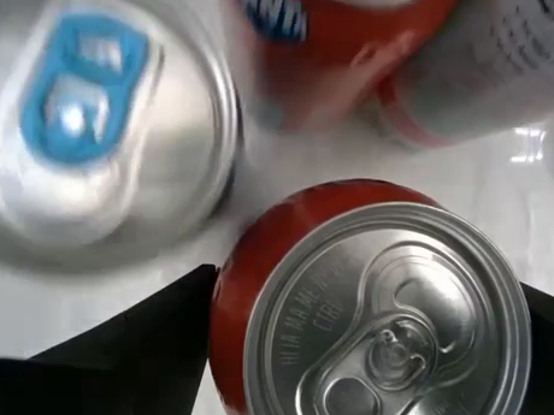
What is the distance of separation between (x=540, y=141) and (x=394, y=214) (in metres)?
0.192

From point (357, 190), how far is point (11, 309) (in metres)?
0.189

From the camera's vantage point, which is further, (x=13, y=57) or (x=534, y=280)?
(x=534, y=280)

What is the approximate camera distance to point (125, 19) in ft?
0.624

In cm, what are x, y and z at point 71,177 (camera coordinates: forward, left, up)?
(19.1, 9.8, 1.4)

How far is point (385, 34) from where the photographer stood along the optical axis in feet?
0.285

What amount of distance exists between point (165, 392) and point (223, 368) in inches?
0.45

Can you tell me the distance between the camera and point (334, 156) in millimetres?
201

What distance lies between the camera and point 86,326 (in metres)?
0.192

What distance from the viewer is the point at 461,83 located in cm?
11.7

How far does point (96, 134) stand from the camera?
0.190m

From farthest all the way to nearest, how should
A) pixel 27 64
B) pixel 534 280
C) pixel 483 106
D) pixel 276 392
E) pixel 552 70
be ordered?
1. pixel 534 280
2. pixel 27 64
3. pixel 483 106
4. pixel 552 70
5. pixel 276 392

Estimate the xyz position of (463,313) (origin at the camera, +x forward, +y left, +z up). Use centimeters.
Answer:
(7.0, -3.4, -2.0)

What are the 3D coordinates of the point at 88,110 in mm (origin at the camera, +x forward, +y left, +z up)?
(189, 89, 46)

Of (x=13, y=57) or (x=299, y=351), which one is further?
(x=13, y=57)

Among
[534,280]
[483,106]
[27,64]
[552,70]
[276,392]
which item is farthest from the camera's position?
[534,280]

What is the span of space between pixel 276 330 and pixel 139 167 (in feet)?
0.482

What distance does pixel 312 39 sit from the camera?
0.291 feet

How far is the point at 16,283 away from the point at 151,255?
0.063m

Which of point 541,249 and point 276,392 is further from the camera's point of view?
point 541,249

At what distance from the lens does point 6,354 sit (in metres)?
0.189

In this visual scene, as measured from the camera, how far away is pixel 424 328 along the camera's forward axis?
6.9cm

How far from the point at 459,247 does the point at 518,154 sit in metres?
0.175
